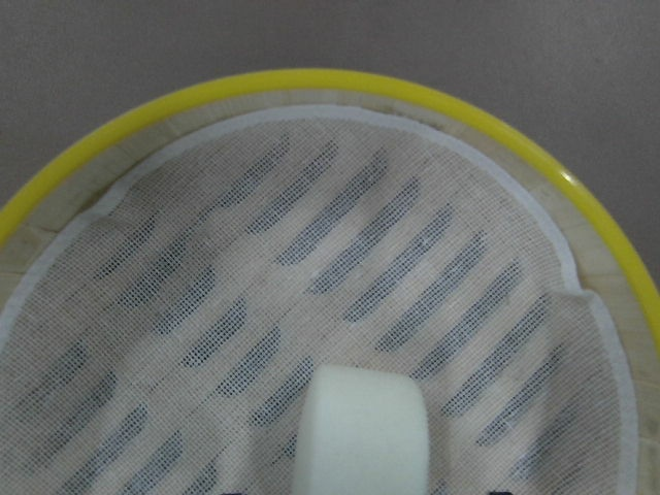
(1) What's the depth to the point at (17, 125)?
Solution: 7.8 inches
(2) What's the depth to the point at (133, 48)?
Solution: 8.0 inches
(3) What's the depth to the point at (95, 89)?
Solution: 7.9 inches
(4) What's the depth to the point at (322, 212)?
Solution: 6.9 inches
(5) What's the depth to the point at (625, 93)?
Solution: 8.1 inches
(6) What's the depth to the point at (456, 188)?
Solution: 6.6 inches
